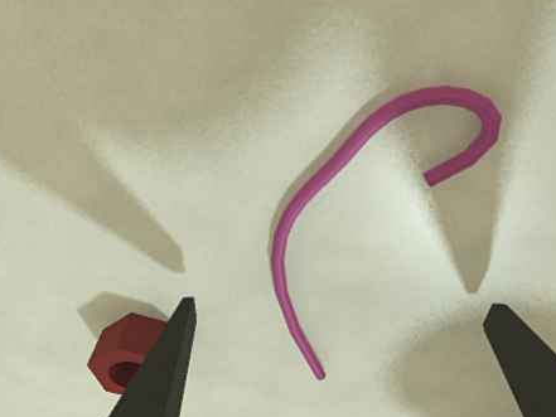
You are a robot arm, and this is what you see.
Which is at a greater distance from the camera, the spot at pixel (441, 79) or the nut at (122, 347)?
nut at (122, 347)
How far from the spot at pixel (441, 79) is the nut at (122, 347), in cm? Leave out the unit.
10.9
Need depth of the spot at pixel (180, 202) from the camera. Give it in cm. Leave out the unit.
10.4
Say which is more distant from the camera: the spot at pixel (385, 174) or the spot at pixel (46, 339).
spot at pixel (46, 339)
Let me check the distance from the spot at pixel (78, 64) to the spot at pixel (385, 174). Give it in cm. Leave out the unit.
7.1
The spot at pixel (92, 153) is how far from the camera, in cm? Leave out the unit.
9.7
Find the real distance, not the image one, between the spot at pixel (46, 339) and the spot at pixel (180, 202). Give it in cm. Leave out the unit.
8.2
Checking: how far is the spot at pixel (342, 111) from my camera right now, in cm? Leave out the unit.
8.8
